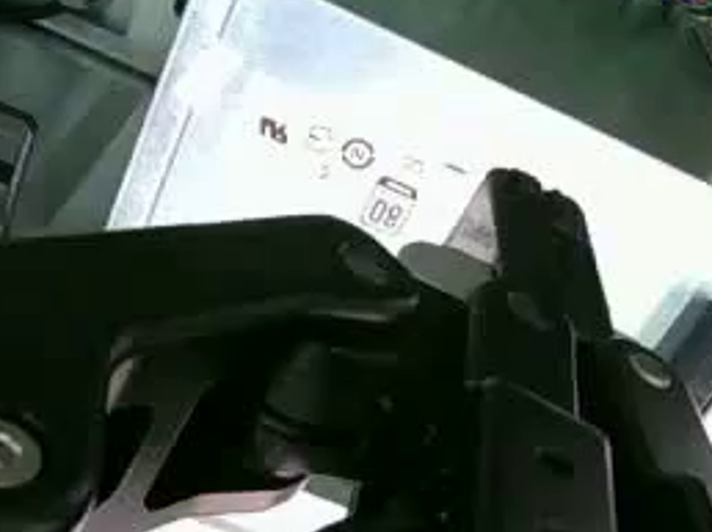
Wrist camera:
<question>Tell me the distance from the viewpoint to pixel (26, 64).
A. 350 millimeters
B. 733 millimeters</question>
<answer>A</answer>
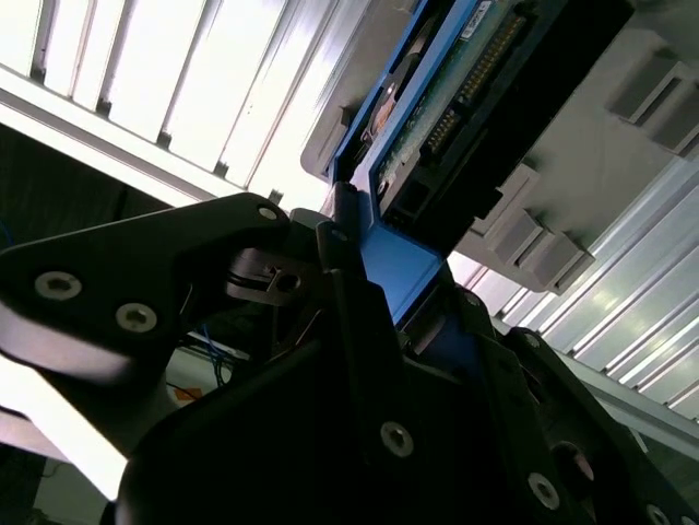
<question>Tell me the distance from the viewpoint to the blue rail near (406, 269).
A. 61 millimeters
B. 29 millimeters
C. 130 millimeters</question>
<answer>C</answer>
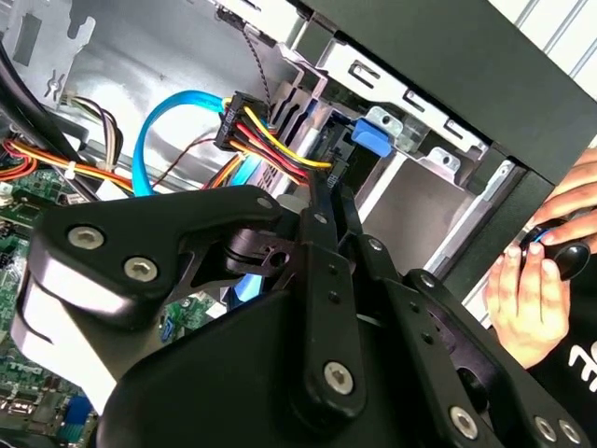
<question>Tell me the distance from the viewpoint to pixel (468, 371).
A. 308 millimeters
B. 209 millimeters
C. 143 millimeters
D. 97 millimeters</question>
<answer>D</answer>
